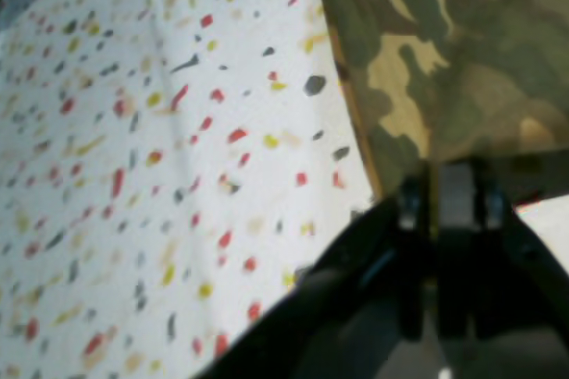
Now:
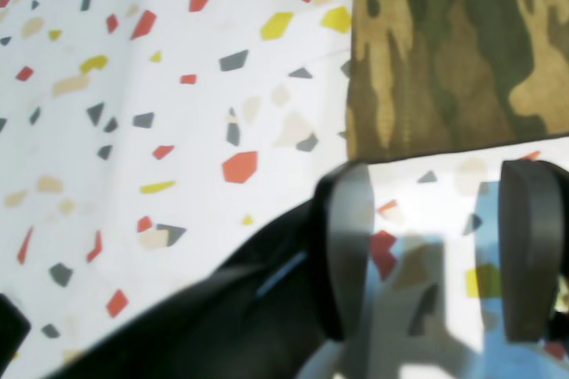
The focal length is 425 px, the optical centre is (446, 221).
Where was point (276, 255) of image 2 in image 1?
on the gripper
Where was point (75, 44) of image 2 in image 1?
[171, 374]
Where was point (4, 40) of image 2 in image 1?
out of view
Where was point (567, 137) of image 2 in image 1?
out of view
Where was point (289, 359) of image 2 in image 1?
on the gripper
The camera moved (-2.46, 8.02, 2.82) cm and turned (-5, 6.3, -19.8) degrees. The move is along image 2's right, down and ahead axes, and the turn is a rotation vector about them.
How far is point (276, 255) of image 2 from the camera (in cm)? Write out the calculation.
Match in image 1: it moves with the camera, so can't triangulate
Depth by eye ≈ 7.9 cm
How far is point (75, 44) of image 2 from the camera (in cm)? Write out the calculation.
Match in image 1: (171, 374)
Lens distortion: too large to triangulate
Depth by eye ≈ 17.9 cm
